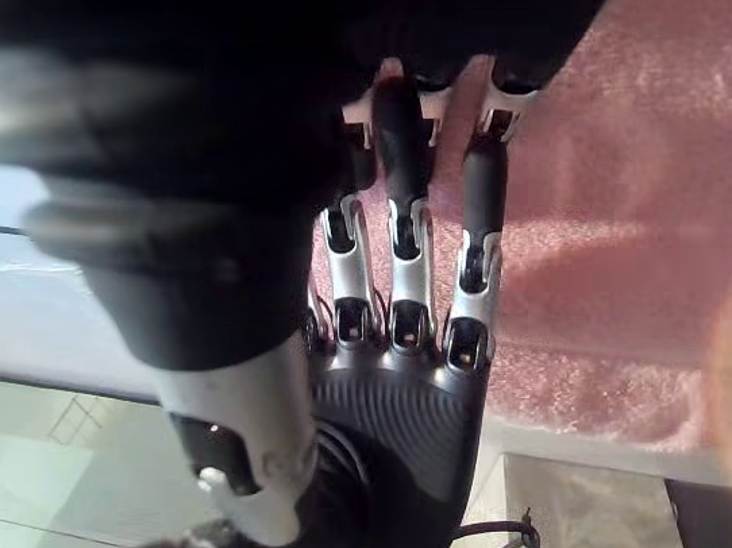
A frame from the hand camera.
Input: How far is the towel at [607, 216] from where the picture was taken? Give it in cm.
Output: 16.5
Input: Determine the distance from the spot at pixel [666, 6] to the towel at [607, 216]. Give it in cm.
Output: 7.3
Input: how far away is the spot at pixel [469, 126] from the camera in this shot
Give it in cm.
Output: 14.6
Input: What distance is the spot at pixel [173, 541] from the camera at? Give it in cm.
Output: 10.1
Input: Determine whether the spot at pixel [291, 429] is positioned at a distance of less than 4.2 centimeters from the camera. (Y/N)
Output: N
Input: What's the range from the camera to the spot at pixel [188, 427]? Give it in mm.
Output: 63
